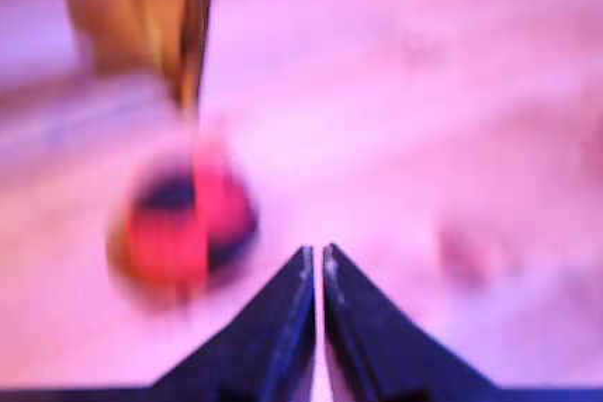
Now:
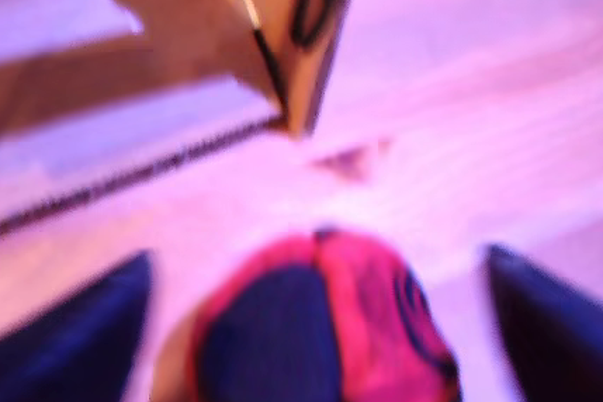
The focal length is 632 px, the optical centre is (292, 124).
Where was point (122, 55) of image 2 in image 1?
[85, 65]
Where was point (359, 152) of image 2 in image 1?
[225, 120]
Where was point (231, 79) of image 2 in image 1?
[148, 78]
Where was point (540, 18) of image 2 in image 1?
[343, 43]
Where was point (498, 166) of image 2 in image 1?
[307, 127]
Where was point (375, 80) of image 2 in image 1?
[238, 80]
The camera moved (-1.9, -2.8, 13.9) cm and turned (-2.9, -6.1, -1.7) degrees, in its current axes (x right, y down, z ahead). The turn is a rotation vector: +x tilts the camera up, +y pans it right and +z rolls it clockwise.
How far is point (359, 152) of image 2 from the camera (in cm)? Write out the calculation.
In image 1: (225, 120)
Lens distortion: small
Corrected for the turn = (225, 120) rotated by (2.9, 6.1, 1.7) degrees = (293, 87)
Disparity in x = 293 − 359 = -66 px
Pixels from centre = 293 − 292 = 1 px
Depth = (focal length × move right − pixels from centre × move ahead) / disparity = (632 × (-1.9) − 1 × 13.9) / (-66) = (-1200.8 − 13.9) / (-66) = -1214.7 / (-66) = 18.4 cm
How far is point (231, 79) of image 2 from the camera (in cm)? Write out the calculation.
In image 1: (148, 78)
Lens distortion: small
Corrected for the turn = (148, 78) rotated by (2.9, 6.1, 1.7) degrees = (219, 44)
Disparity in y = 44 − 79 = -35 px
Pixels from centre = 44 − 124 = -80 px
Depth = (focal length × move down − pixels from centre × move ahead) / disparity = (632 × (-2.8) − (-80) × 13.9) / (-35) = (-1769.6 − (-1112)) / (-35) = -657.6 / (-35) = 18.8 cm
